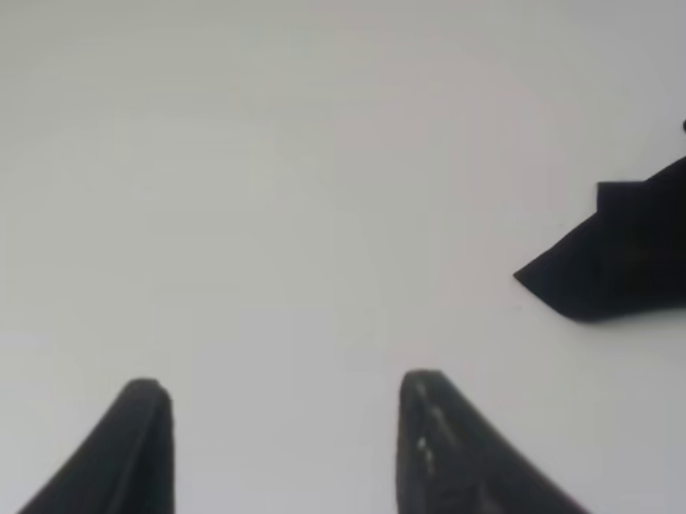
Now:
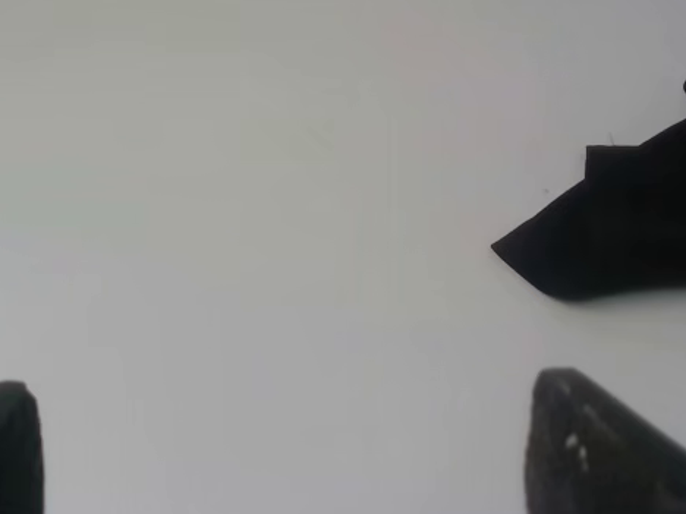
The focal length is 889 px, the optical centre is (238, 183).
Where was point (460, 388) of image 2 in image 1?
[490, 403]
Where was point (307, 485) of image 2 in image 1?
[356, 491]
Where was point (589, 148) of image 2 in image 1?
[600, 184]
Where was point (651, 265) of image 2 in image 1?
[658, 288]
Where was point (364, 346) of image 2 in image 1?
[401, 368]
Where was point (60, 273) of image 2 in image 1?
[128, 311]
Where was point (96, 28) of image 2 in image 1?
[148, 93]
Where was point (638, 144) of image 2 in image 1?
[644, 179]
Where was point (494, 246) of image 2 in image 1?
[516, 275]
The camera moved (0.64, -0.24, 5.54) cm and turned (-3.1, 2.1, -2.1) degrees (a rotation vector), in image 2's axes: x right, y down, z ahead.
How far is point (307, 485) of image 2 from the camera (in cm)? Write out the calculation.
Same point in image 1: (356, 491)
Lens distortion: small
Corrected for the turn = (356, 491) rotated by (3.1, -2.1, 2.1) degrees = (311, 440)
Shift in y = 440 - 485 = -45 px
Pixels from centre = 440 - 183 = 257 px
Depth = (focal length * move down - pixels from centre * move ahead) / shift = (889 * (-0.24) - 257 * 5.54) / (-45) = (-213.36 - 1423.78) / (-45) = -1637.14 / (-45) = 36.4 cm
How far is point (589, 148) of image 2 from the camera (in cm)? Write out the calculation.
Same point in image 1: (600, 184)
Lens distortion: small
Corrected for the turn = (600, 184) rotated by (3.1, -2.1, 2.1) degrees = (563, 149)
Shift in x = 563 - 589 = -26 px
Pixels from centre = 563 - 238 = 325 px
Depth = (focal length * move right - pixels from centre * move ahead) / shift = (889 * 0.64 - 325 * 5.54) / (-26) = (568.96 - 1800.5) / (-26) = -1231.54 / (-26) = 47.4 cm
